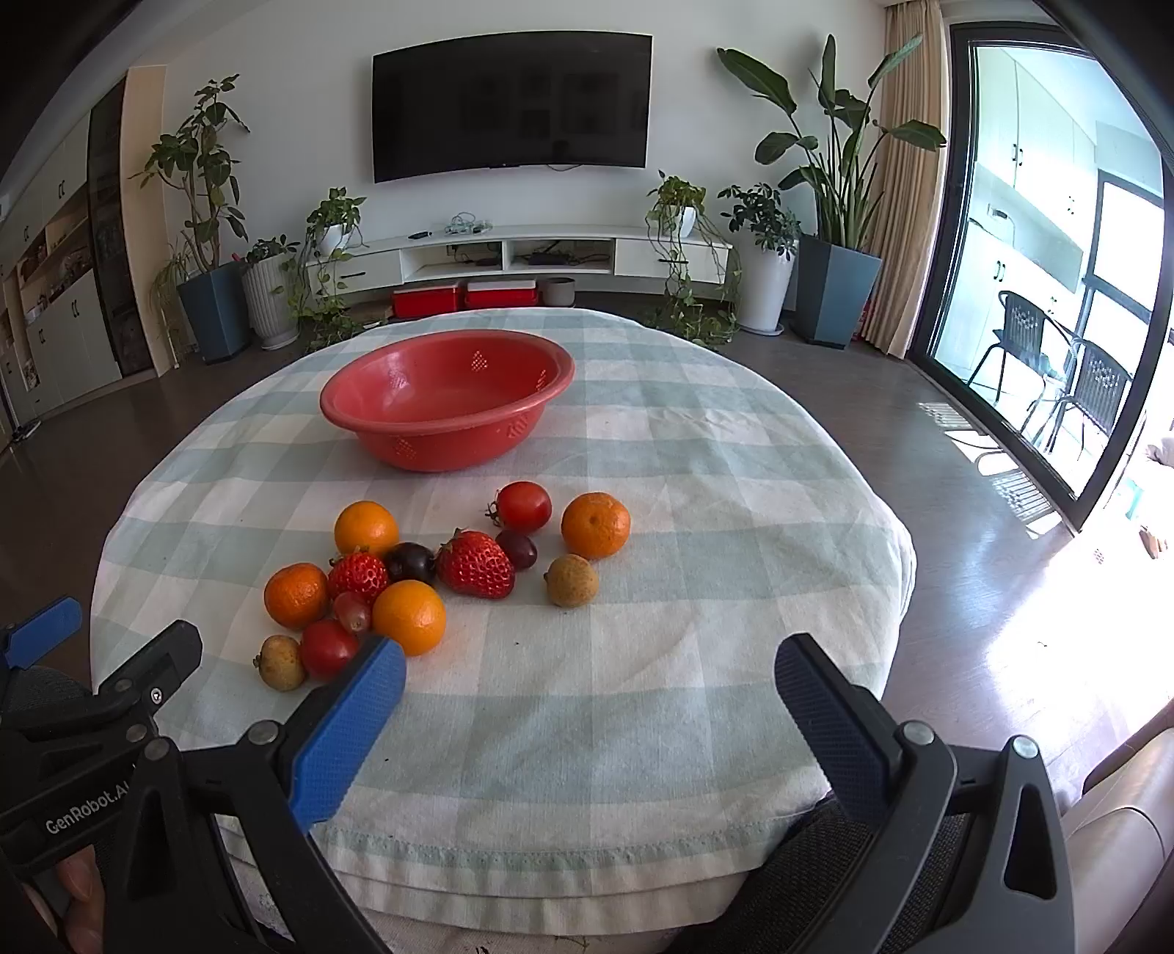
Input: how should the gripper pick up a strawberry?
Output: gently, with a light squeeze so it doesn't bruise
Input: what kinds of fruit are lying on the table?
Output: oranges, strawberries, tomatoes, grapes and longans
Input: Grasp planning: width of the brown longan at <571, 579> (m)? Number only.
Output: 0.026
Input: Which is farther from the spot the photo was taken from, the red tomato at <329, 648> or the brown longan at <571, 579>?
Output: brown longan
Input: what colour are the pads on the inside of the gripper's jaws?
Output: the gripper pads are blue.
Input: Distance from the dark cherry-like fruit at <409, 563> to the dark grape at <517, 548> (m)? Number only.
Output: 0.059
